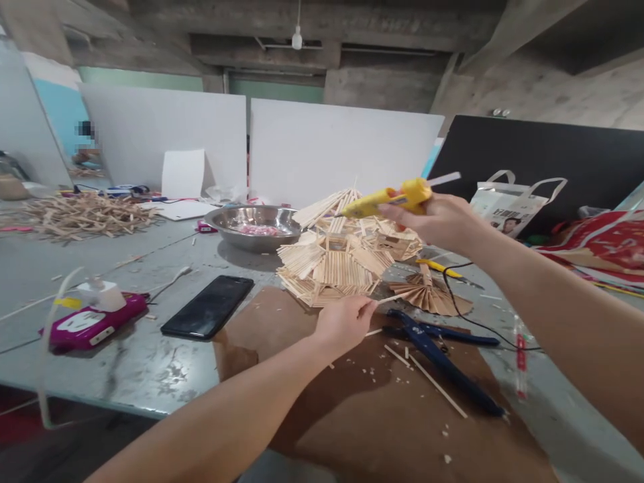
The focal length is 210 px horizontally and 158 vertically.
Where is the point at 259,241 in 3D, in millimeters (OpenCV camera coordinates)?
(-168, -1, 572)

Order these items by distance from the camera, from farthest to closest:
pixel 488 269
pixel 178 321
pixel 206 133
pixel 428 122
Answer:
pixel 206 133
pixel 428 122
pixel 178 321
pixel 488 269

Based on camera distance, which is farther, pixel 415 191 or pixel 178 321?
pixel 178 321

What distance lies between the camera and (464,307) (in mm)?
452

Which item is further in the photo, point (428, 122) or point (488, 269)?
point (428, 122)

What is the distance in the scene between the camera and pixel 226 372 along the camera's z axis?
0.844 feet

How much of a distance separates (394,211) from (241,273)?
1.297ft

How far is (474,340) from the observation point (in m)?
0.37

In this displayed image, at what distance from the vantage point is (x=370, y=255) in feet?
1.37

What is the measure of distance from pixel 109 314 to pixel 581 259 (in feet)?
4.05

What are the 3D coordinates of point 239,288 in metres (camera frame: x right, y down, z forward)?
(-0.164, 0.124, 0.420)

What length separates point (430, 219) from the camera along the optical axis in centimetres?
19.2

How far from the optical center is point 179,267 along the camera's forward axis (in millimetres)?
476

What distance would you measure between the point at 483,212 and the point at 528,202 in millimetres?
134

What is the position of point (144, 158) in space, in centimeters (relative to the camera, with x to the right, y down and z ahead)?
(-87.8, -54.4, 103.8)

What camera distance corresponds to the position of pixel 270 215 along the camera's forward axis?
2.246ft

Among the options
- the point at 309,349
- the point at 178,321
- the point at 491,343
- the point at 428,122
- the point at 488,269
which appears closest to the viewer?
the point at 488,269

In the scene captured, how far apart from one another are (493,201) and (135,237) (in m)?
1.23

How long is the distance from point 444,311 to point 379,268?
183mm

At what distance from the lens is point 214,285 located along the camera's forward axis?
42.2 centimetres

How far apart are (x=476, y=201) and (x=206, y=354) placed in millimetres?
1098

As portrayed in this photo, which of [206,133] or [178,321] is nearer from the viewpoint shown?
[178,321]

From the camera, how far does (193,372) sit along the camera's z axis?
10.52 inches
